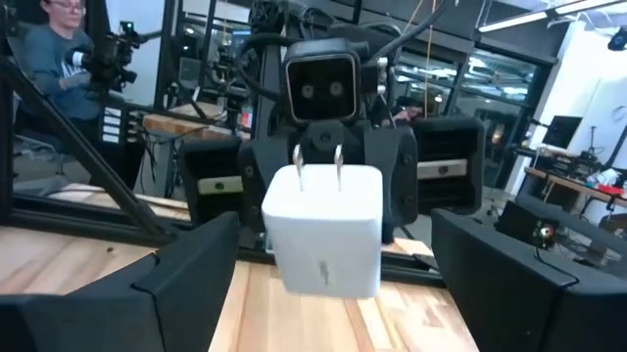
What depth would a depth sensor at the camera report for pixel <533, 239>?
Looks like 283 cm.
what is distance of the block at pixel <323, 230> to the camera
10 cm or so.
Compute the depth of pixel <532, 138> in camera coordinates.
That's 394 cm.
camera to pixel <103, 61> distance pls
About 130 cm from the camera.
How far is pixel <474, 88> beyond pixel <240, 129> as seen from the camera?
About 312 cm.
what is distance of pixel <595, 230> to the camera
Estimated at 260 cm.
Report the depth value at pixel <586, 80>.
Looks like 388 cm.
